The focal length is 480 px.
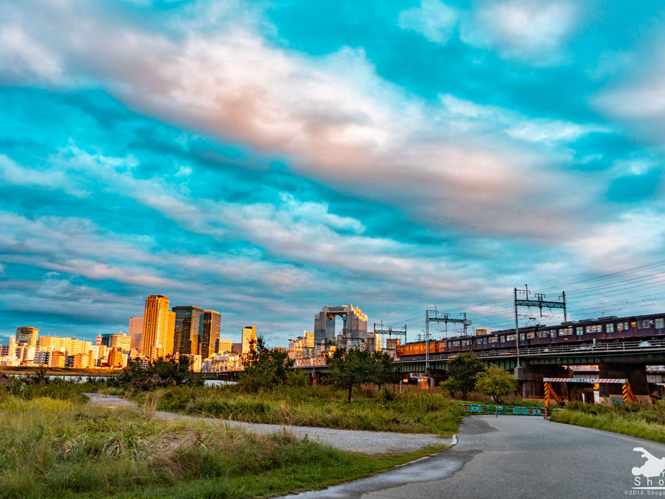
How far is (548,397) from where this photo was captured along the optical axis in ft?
125

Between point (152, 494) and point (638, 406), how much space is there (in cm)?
2711

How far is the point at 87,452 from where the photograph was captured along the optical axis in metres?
10.6

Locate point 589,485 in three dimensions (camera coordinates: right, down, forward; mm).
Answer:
(5424, 4982, 10249)

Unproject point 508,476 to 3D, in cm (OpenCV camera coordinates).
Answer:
(405, 522, 1113)

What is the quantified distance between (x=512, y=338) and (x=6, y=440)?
6816 centimetres

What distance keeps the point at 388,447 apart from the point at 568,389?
57536 millimetres

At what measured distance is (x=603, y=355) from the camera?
52.2 metres

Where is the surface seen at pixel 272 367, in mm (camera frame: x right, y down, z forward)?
(-5002, 9950, 40433)

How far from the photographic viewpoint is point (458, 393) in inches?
2242

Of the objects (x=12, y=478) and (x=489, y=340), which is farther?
(x=489, y=340)

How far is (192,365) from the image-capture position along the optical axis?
4953 cm

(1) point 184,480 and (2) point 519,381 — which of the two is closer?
(1) point 184,480

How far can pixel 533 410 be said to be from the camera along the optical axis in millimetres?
38958

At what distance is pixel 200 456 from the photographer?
10.6 m

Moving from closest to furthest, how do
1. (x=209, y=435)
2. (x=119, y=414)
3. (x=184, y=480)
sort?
(x=184, y=480) < (x=209, y=435) < (x=119, y=414)

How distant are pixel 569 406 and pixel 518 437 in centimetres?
1542

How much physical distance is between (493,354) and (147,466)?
64608 millimetres

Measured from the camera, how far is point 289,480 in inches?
401

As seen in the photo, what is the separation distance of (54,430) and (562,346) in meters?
60.4

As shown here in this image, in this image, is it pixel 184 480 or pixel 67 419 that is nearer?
pixel 184 480

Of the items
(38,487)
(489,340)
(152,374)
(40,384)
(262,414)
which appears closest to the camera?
(38,487)

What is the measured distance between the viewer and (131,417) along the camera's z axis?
14.5 meters
